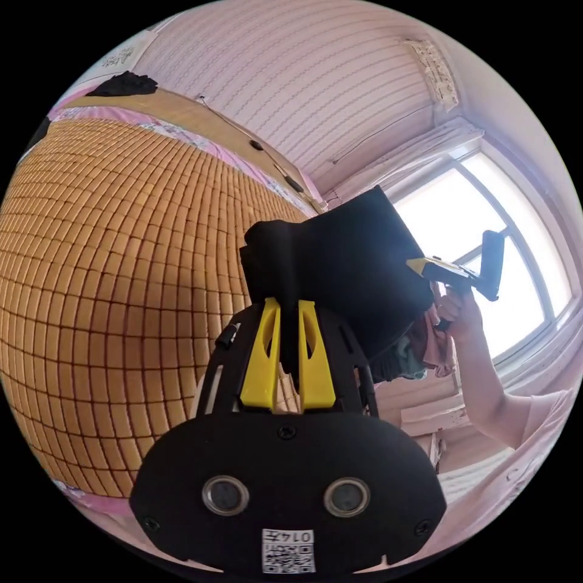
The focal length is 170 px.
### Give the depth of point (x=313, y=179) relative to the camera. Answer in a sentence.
In camera coordinates, point (x=313, y=179) has a depth of 182.5 centimeters.

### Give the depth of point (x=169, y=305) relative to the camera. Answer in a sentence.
In camera coordinates, point (x=169, y=305) has a depth of 22.8 centimeters.

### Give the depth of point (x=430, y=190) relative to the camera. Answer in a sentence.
In camera coordinates, point (x=430, y=190) has a depth of 143.7 centimeters.

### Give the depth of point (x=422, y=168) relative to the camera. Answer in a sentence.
In camera coordinates, point (x=422, y=168) has a depth of 128.8 centimeters.

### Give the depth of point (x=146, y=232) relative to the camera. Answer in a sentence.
In camera coordinates, point (x=146, y=232) has a depth of 23.4 centimeters.

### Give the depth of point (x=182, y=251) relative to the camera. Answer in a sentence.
In camera coordinates, point (x=182, y=251) has a depth of 28.5 centimeters.

